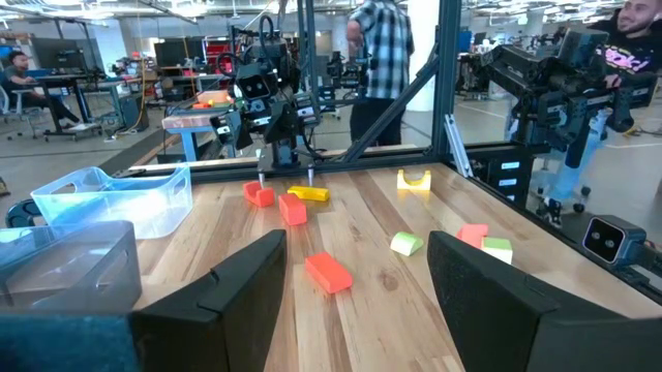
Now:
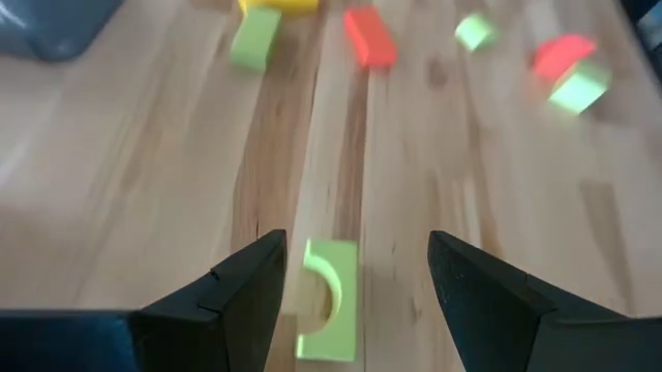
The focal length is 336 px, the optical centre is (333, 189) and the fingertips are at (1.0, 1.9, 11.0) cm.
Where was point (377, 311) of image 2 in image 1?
out of view
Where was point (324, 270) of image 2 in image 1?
out of view
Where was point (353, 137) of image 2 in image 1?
[336, 349]
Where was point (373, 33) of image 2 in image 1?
[330, 269]
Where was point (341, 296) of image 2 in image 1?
out of view
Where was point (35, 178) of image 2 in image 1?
out of view
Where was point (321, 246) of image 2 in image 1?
out of view
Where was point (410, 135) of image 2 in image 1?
[383, 333]
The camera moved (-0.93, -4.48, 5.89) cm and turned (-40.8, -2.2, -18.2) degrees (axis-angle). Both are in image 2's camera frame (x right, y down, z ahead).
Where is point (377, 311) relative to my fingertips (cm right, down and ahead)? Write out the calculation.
Same point in image 1: out of view, so can't triangulate
Estimated depth ≈ 20.1 cm
Right of the camera = (x - centre x) * depth / focal length = (377 - 333) * 20.1 / 336 = 2.6 cm
Down from the camera = (y - centre y) * depth / focal length = (311 - 189) * 20.1 / 336 = 7.3 cm
Offset = (right, down, depth) - fingertips = (2.6, 7.3, 20.1) - (1.0, 1.9, 11.0) = (1.6, 5.4, 9.1) cm
Would closing now pinch that exact spot? no
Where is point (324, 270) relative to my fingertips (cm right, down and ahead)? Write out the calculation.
Same point in image 1: out of view, so can't triangulate
Estimated depth ≈ 19.4 cm
Right of the camera = (x - centre x) * depth / focal length = (324 - 333) * 19.4 / 336 = -0.5 cm
Down from the camera = (y - centre y) * depth / focal length = (270 - 189) * 19.4 / 336 = 4.7 cm
Offset = (right, down, depth) - fingertips = (-0.5, 4.7, 19.4) - (1.0, 1.9, 11.0) = (-1.5, 2.8, 8.4) cm
Would closing now pinch that exact spot? no
